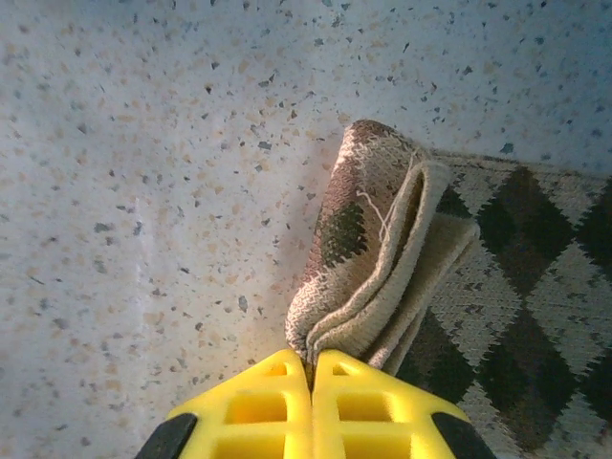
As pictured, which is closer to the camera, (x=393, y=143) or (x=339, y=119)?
(x=393, y=143)

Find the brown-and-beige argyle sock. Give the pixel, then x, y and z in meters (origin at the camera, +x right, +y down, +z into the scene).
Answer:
(497, 288), at (0.051, 0.015, 0.099)

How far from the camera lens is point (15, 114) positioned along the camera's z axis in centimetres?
11.5

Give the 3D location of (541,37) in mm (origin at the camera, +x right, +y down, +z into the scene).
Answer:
(76, -63, 120)

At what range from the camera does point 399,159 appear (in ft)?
0.307

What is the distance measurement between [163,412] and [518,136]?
0.133m

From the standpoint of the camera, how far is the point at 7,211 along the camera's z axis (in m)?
0.111

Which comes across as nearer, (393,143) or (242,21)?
(393,143)

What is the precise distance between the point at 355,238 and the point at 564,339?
62mm

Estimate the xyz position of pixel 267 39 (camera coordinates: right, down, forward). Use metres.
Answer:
(-0.013, -0.062, 0.119)

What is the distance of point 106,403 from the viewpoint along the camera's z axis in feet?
0.340

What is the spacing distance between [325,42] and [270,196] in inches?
2.09

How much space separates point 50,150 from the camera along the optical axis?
0.372ft

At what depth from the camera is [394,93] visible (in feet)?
0.383

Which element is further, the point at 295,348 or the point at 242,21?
the point at 242,21

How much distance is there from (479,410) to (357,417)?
4.3 centimetres

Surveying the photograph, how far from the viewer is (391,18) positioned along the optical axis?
0.120 metres

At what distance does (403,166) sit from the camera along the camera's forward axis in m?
0.093
